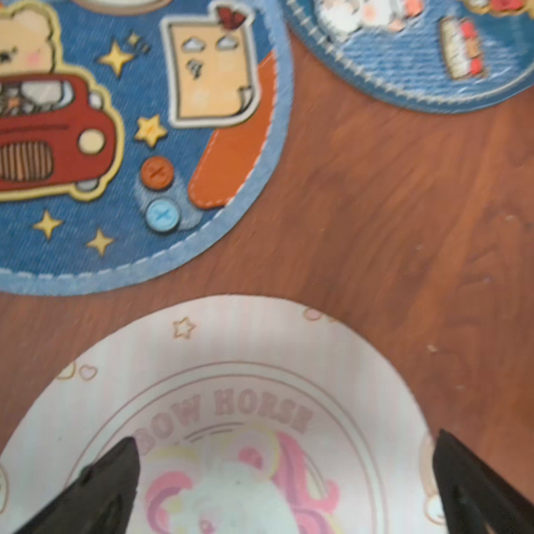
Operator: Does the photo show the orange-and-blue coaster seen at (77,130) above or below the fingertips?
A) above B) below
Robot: A) above
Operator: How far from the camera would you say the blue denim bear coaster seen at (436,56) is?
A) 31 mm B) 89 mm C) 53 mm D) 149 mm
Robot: D) 149 mm
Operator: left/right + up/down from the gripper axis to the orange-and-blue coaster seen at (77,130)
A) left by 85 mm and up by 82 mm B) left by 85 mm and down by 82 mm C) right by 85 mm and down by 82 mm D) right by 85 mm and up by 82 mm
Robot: A) left by 85 mm and up by 82 mm
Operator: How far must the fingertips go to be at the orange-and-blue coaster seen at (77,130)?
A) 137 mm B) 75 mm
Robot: A) 137 mm
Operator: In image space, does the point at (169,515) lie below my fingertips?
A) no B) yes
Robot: B) yes
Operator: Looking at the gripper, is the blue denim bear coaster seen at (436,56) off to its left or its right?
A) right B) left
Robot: A) right
